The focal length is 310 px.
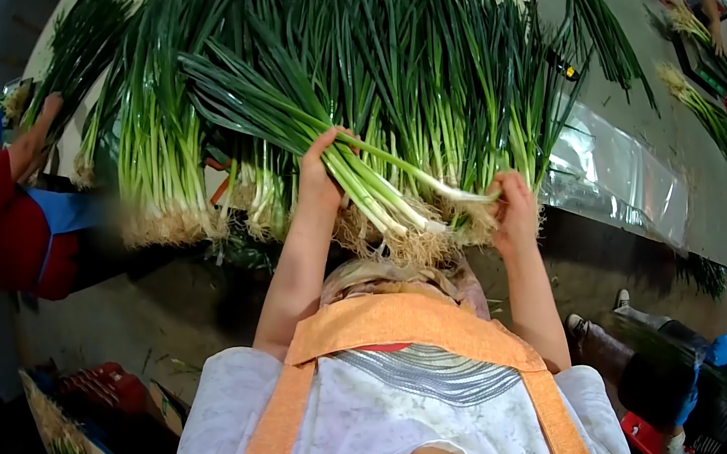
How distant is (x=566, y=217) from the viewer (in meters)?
1.310

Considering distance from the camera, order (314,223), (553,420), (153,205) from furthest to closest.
(153,205), (314,223), (553,420)

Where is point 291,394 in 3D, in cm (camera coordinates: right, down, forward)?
(-5.7, 12.9, 21.3)

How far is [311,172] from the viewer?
0.396 m

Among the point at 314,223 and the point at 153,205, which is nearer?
the point at 314,223

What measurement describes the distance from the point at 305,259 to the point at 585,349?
5.018ft

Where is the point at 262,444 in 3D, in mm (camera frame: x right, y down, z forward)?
(-71, 148, 168)

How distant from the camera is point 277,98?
1.424 feet

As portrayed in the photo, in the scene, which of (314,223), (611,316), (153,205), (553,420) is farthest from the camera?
(611,316)

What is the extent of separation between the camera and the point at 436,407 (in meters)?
0.202

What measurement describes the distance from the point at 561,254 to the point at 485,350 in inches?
55.94

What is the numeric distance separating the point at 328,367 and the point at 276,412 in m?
0.056

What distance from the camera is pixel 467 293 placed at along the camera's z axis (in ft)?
1.645

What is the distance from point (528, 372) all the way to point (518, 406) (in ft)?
0.117

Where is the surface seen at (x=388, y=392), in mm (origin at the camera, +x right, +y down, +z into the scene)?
(18, 125, 211)

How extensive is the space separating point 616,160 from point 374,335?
78.5cm

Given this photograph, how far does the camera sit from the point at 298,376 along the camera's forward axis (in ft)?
0.751

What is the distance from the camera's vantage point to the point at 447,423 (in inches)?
7.56

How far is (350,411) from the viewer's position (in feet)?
0.664

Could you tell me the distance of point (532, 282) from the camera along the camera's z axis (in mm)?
371

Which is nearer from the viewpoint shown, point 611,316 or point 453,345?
point 453,345

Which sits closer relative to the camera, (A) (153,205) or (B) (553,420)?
(B) (553,420)

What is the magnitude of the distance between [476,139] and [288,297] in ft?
1.514
